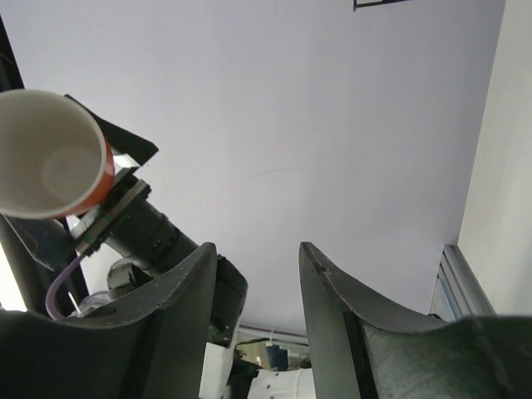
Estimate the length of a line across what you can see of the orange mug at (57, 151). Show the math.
Actual size ~ 8.0 cm
Edge pixels: (57, 95), (57, 218)
Apparent size = 218 - 95 = 123 px
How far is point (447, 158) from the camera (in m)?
0.571
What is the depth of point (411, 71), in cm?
53.2
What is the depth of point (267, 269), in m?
0.769
